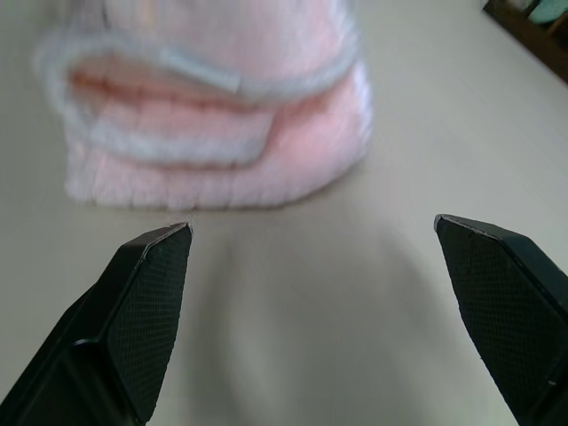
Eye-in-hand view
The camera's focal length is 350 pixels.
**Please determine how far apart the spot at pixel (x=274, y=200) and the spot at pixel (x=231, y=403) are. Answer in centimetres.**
8.2 centimetres

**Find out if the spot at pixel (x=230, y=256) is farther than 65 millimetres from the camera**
Yep

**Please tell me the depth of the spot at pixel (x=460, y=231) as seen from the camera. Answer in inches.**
3.6 inches

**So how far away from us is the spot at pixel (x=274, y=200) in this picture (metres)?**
0.156 metres

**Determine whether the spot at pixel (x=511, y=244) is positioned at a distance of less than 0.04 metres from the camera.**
Nope

